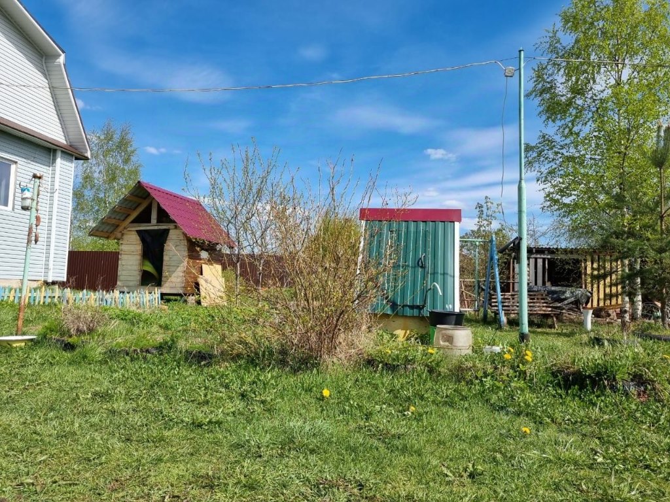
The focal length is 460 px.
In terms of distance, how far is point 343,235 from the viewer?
5289 mm

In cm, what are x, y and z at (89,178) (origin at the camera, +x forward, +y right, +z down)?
(2523, -1344, -400)

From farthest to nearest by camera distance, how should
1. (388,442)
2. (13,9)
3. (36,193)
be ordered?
(13,9)
(36,193)
(388,442)

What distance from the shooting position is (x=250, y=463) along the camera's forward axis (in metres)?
3.03

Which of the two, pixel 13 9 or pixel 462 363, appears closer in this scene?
pixel 462 363

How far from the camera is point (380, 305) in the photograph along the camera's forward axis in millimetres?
7648

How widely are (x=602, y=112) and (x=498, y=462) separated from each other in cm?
1331

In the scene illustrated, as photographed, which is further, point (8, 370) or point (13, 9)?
point (13, 9)

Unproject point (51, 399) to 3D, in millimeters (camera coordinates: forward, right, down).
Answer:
(4324, -2665, 1399)

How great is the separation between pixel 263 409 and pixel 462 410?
1794 millimetres

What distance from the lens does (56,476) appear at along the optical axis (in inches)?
111

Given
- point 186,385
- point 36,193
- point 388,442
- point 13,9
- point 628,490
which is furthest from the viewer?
point 13,9

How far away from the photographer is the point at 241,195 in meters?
13.7

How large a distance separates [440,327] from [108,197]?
80.3 feet

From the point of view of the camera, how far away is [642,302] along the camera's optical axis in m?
14.3

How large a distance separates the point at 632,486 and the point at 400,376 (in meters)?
2.40

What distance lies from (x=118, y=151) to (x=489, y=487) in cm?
2728

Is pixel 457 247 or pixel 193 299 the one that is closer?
pixel 457 247

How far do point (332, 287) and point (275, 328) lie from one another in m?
0.88

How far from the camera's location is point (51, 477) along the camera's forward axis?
282 cm

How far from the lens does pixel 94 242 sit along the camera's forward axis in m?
26.4

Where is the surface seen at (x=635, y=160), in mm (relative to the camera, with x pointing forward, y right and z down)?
(12766, 8340, -2514)

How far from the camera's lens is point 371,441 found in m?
3.44
